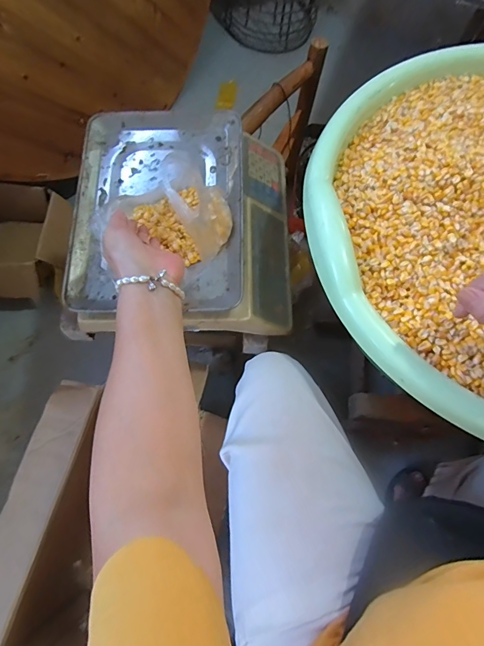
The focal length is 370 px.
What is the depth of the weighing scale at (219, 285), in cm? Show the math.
Edge pixels: (71, 229), (288, 229)
Physical size: about 33.3 cm
Size in the image = 288 - 71 = 217 px
Distance = focal length * physical size / size in the image = 370 * 33.3 / 217 = 56.8 cm
